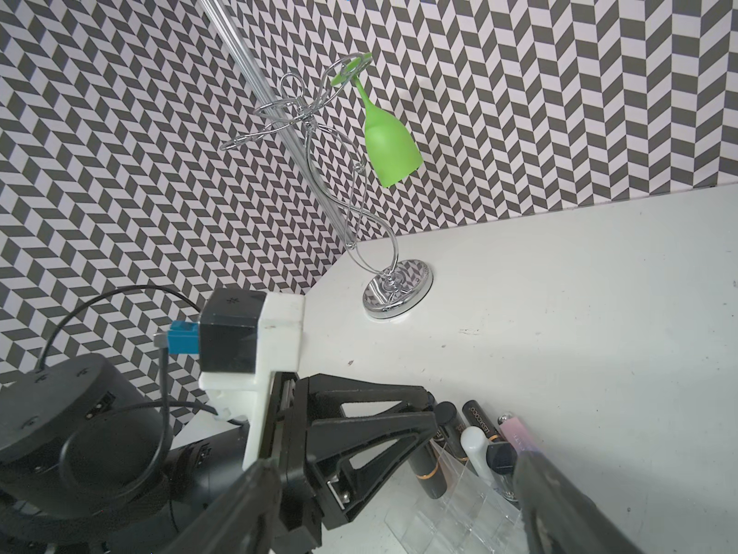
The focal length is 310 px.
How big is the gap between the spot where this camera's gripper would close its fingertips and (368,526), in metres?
0.264

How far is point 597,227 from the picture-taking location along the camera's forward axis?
18.21 inches

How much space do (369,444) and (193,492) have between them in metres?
0.106

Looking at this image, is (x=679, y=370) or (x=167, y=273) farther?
(x=167, y=273)

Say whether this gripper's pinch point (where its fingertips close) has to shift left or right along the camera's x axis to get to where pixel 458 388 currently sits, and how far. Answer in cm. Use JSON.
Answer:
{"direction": "right", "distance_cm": 10.5}

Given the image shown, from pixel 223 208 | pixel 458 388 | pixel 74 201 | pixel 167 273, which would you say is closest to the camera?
pixel 458 388

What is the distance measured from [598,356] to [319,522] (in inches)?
12.09

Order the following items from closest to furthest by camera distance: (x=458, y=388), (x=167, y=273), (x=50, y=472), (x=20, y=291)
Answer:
(x=50, y=472) < (x=458, y=388) < (x=20, y=291) < (x=167, y=273)

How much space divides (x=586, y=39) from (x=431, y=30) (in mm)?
216

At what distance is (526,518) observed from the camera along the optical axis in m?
0.080

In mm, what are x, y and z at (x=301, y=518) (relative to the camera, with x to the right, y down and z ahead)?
(-36, 122, 163)

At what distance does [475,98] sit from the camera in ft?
1.708

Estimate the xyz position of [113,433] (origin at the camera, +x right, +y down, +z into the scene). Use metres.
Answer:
(-0.135, 0.078, 0.164)

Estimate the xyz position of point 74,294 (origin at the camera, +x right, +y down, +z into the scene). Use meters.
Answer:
(-0.506, 0.030, 0.549)

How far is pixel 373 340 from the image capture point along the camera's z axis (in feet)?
1.671

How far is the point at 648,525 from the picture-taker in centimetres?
20.4

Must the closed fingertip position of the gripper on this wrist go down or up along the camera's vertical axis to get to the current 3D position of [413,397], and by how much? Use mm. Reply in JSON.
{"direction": "down", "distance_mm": 25}

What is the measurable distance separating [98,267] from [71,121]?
0.750 feet

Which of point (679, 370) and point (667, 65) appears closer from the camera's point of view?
point (679, 370)

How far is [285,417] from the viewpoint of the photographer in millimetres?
180

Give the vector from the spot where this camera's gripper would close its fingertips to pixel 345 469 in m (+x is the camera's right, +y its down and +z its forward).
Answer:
(-0.019, 0.061, 0.100)

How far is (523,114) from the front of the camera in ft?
1.629

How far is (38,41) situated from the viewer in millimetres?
522

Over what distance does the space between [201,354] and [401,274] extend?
1.570 ft

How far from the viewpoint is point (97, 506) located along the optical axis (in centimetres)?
16.2

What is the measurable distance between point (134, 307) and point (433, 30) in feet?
2.314

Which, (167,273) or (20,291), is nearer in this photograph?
(20,291)
